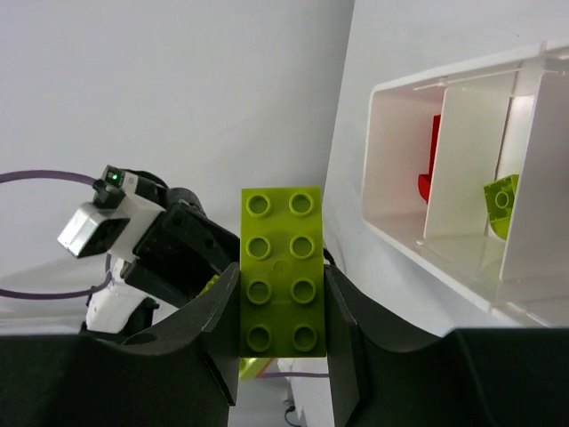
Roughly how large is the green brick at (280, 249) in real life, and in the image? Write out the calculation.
True size ≈ 6.2 cm
Edge pixels: (279, 188), (283, 356)
Size in the image = √((283 − 279)² + (356 − 188)²) = 168 px
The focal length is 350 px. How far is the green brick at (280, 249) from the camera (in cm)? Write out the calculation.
Distance = focal length × true size / size in the image = 350 × 6.2 / 168 = 12.9 cm
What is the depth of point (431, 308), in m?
0.41
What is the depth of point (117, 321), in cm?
53.2
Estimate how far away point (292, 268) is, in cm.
12.9
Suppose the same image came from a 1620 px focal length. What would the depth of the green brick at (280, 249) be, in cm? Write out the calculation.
Distance = focal length × true size / size in the image = 1620 × 6.2 / 168 = 59.8 cm
